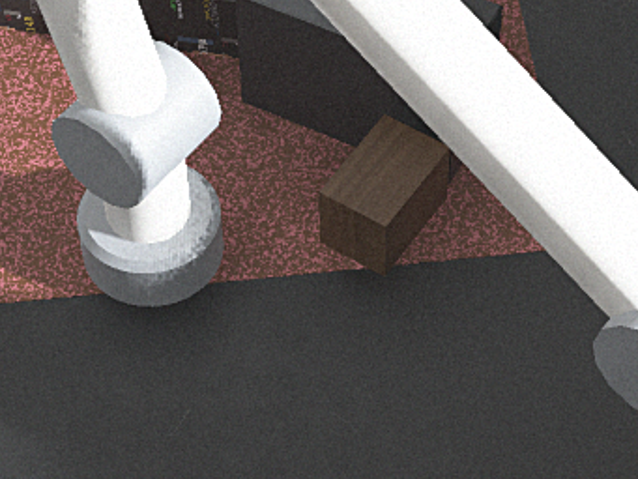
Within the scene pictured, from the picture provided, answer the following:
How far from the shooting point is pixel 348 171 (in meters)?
0.948

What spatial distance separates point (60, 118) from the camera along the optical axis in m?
0.870

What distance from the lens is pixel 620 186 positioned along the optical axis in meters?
0.733

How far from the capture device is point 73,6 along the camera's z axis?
82.2cm

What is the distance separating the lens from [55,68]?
104.2cm

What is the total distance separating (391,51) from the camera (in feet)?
2.344
